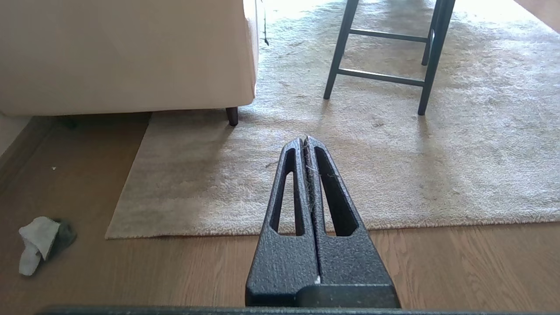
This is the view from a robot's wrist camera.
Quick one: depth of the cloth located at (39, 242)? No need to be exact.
Looking through the camera, the cloth located at (39, 242) is about 75 cm away.
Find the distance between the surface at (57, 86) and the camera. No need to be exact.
Relative to the camera, the surface at (57, 86) sits at a depth of 85 cm.
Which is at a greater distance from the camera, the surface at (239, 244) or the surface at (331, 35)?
Of the surface at (239, 244) and the surface at (331, 35), the one with the larger depth is the surface at (331, 35).
